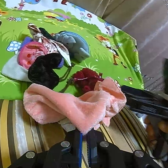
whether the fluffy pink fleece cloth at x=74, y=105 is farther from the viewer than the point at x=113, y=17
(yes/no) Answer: No.
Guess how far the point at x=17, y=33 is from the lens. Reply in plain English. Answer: The distance between the lens and the point at x=17, y=33 is 303 mm.
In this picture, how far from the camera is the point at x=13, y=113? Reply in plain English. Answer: The depth at the point at x=13, y=113 is 135 mm.
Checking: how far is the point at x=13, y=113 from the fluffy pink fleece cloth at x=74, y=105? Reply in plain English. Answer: Measured point to point, the point at x=13, y=113 and the fluffy pink fleece cloth at x=74, y=105 are 94 mm apart.
